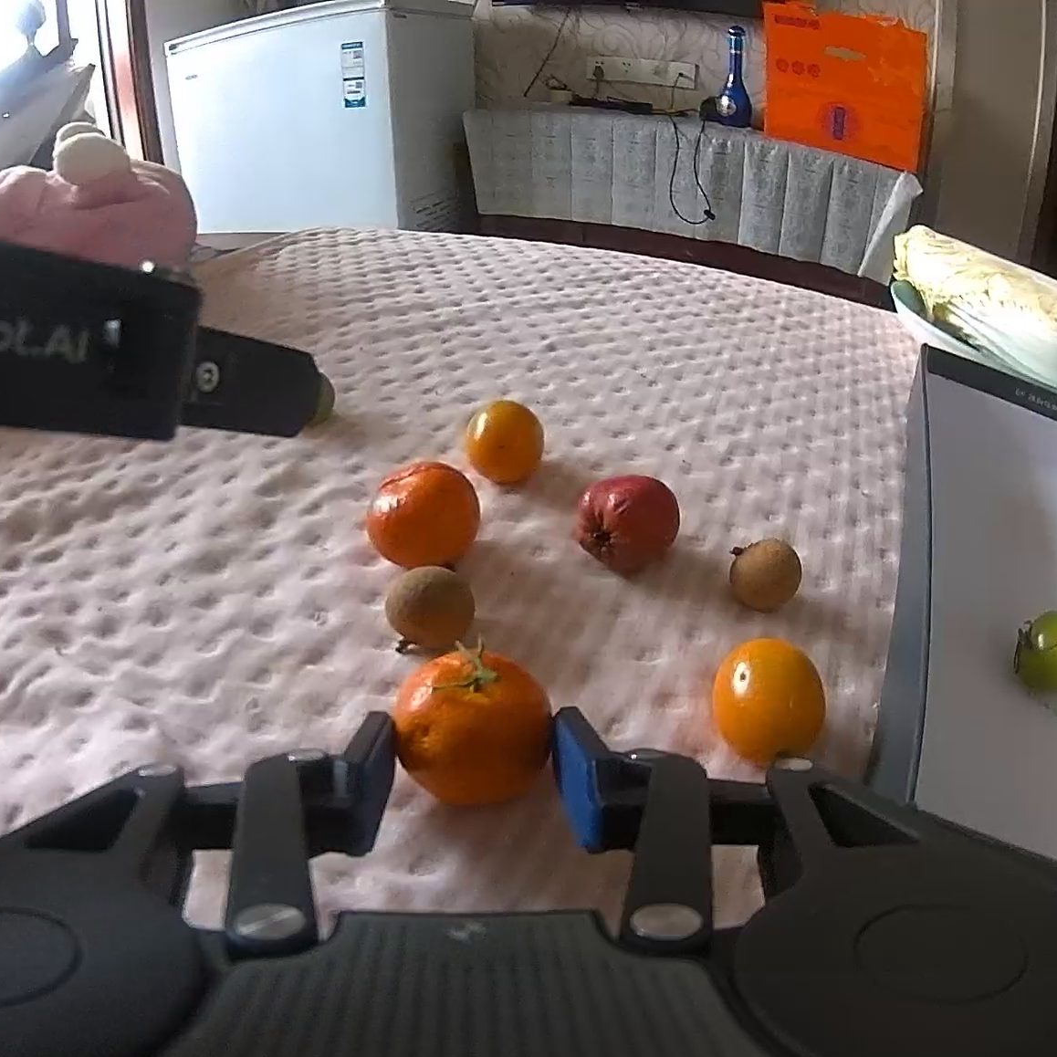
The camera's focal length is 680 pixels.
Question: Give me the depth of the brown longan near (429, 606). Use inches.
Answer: 8 in.

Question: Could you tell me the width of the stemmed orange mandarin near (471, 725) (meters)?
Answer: 0.04 m.

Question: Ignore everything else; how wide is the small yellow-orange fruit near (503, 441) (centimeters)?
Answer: 3 cm.

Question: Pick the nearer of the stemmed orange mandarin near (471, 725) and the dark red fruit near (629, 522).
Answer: The stemmed orange mandarin.

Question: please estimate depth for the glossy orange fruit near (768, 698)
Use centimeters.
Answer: 16 cm.

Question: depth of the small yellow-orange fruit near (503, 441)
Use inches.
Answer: 10 in.

